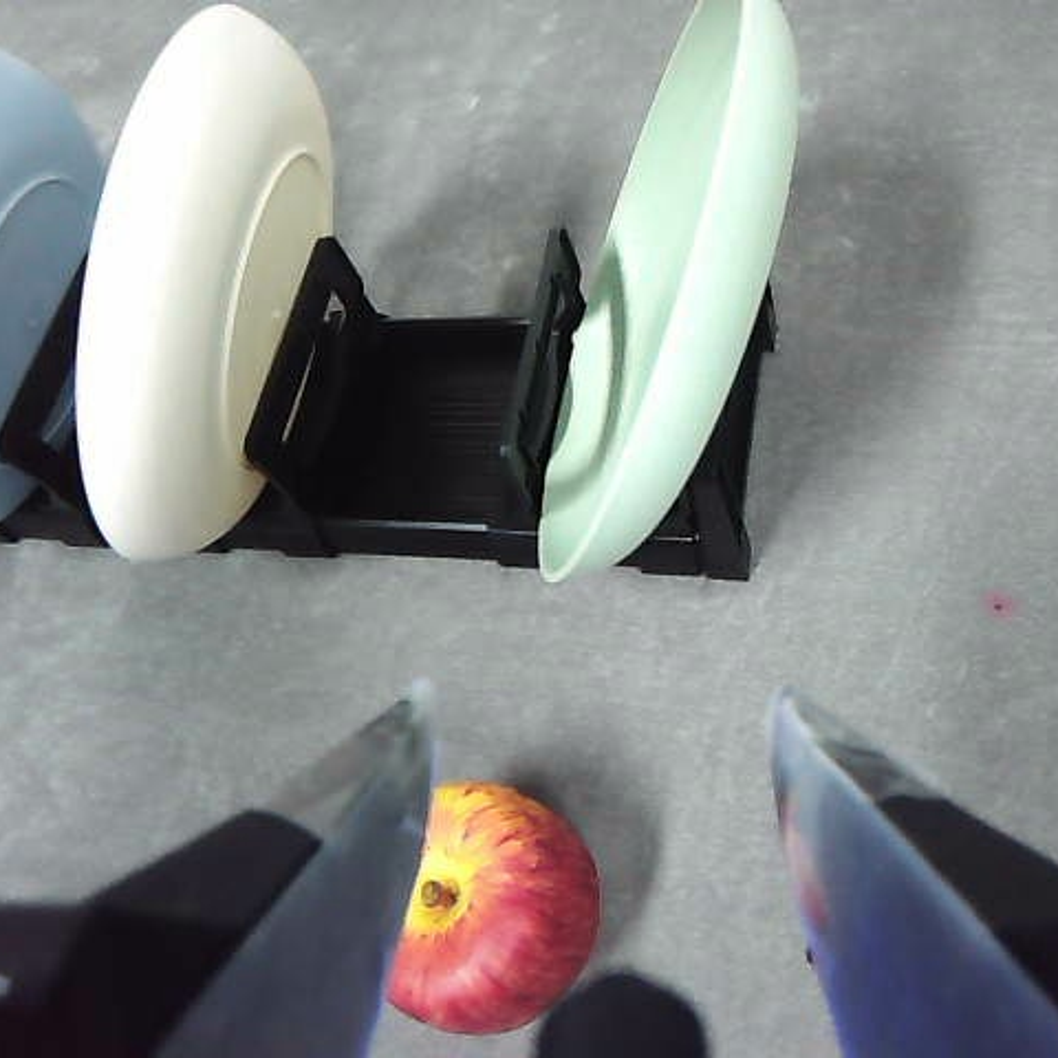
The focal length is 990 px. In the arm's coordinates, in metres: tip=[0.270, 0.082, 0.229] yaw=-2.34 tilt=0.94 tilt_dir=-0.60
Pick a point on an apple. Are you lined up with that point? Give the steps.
Apple: at (494, 907)
Where the gripper would land if lowered straight down: (750, 963)
Offset right in the picture ≈ -0.068 m
Offset up in the picture ≈ 0.009 m
Picture right, in the arm's axes = (cos(yaw), sin(yaw)) = (cos(-2.34), sin(-2.34)) = (-0.696, -0.718)
Picture up, in the arm's axes = (-sin(yaw), cos(yaw)) = (0.718, -0.696)
Move = offset right · picture right + offset up · picture up = -0.068 · (-0.696, -0.718) + 0.009 · (0.718, -0.696) = (0.054, 0.043) m
Target = tip + move = (0.270, 0.082) + (0.054, 0.043) = (0.324, 0.125) m
Distance to move = √(0.054² + 0.043²) = 0.069 m
Lined up (within 0.02 m)? 0.069 ≥ 0.02, so no
